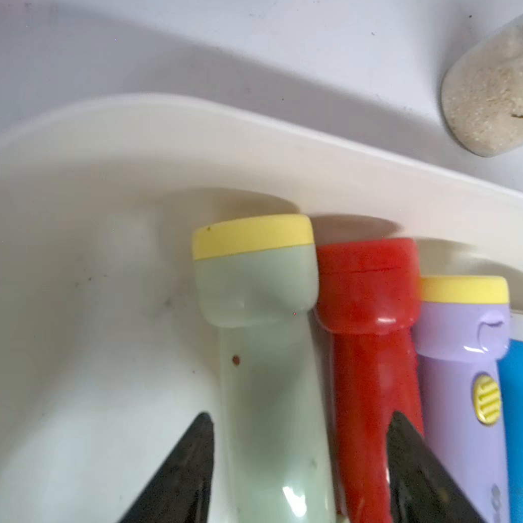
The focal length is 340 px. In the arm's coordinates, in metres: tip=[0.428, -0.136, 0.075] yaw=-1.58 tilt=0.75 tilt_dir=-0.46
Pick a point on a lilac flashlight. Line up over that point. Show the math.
Lilac flashlight: at (461, 357)
Where the gripper would land: (277, 408)
Error right in the image ≈ 0.077 m
Error up in the image ≈ 0.012 m
Image right, in the arm's axes = (cos(yaw), sin(yaw)) = (cos(-1.58), sin(-1.58)) = (-0.009, -1.000)
Image up, in the arm's axes = (-sin(yaw), cos(yaw)) = (1.000, -0.009)
Move = error right * image right + error up * image up = 0.077 * (-0.009, -1.000) + 0.012 * (1.000, -0.009) = (0.011, -0.077) m
New position = tip + move = (0.428, -0.136) + (0.011, -0.077) = (0.439, -0.213) m
Length of the move = sqrt(0.011^2 + (-0.077)^2) = 0.078 m
Lined up before the move (within 0.02 m)? 0.078 >= 0.02, so no
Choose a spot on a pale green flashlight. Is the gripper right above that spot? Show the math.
Pale green flashlight: at (261, 357)
Where the gripper would land: (277, 408)
Error right in the image ≈ -0.006 m
Error up in the image ≈ 0.016 m
Image right, in the arm's axes = (cos(yaw), sin(yaw)) = (cos(-1.58), sin(-1.58)) = (-0.009, -1.000)
Image up, in the arm's axes = (-sin(yaw), cos(yaw)) = (1.000, -0.009)
Move = error right * image right + error up * image up = -0.006 * (-0.009, -1.000) + 0.016 * (1.000, -0.009) = (0.016, 0.006) m
New position = tip + move = (0.428, -0.136) + (0.016, 0.006) = (0.444, -0.130) m
Length of the move = sqrt(0.016^2 + 0.006^2) = 0.017 m
Lined up (within 0.02 m)? 0.017 < 0.02, so yes
